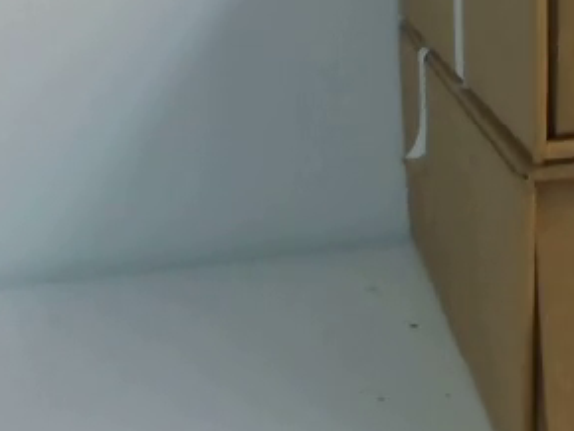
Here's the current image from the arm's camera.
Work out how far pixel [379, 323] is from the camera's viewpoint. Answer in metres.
0.662
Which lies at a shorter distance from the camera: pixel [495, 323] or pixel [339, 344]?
pixel [495, 323]
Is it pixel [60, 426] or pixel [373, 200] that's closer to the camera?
pixel [60, 426]
